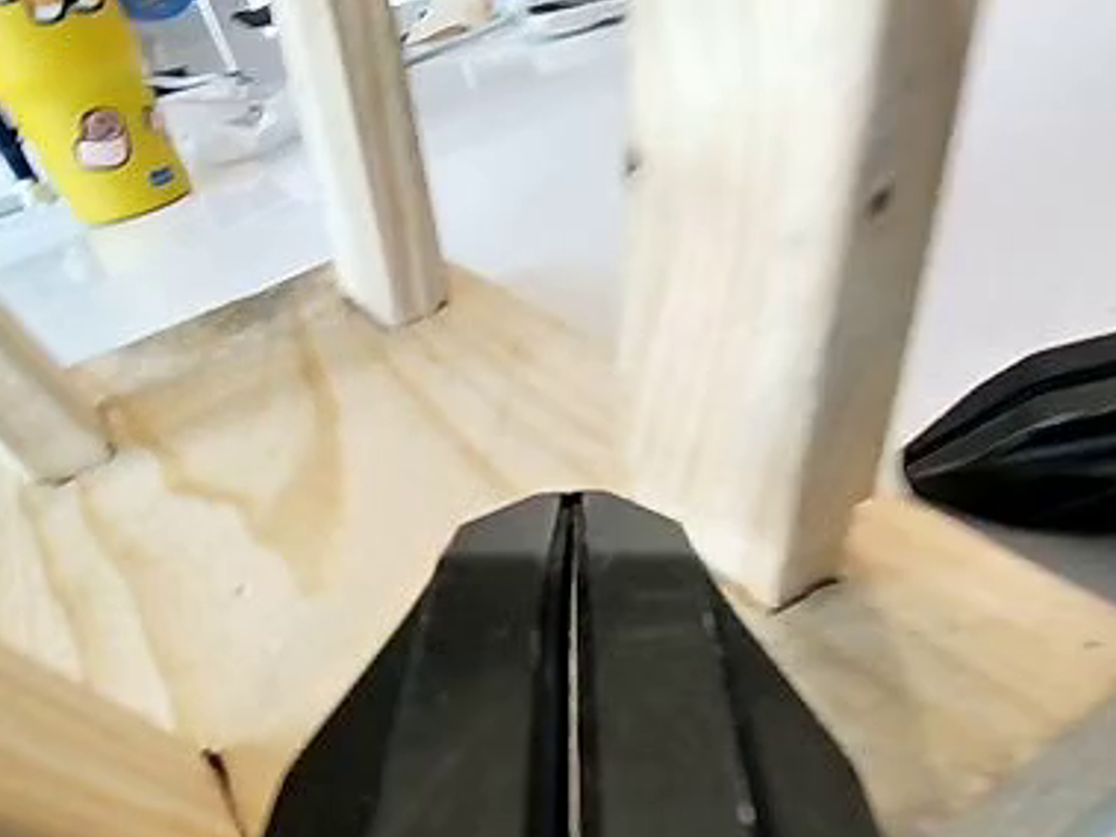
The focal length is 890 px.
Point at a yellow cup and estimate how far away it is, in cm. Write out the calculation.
Location: (48, 48)
Edge pixels: (15, 125), (139, 63)
Span in pixels = sqrt((139 - 15)^2 + (125 - 63)^2) = 139 px
True span ≈ 7.3 cm
Distance = focal length * true span / span in pixels = 890 * 7.3 / 139 = 46.7 cm
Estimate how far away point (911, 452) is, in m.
0.17
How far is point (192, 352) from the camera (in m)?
0.25
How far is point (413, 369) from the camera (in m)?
0.22
